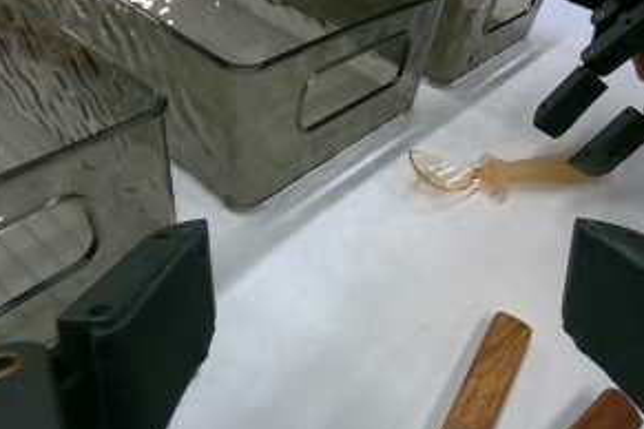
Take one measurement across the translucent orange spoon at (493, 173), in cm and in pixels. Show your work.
Real size ≈ 10.0 cm
Edge pixels: (416, 171), (586, 176)
Size in the image = √((586 − 416)² + (176 − 171)²) = 170 px
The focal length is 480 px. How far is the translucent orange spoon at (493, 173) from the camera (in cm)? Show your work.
Depth = focal length × real size / size in the image = 480 × 10.0 / 170 = 28.2 cm
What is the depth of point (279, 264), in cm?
20.9
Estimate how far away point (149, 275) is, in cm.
7.4
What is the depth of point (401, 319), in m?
0.20
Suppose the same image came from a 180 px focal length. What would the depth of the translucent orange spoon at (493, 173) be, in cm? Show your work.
Depth = focal length × real size / size in the image = 180 × 10.0 / 170 = 10.6 cm
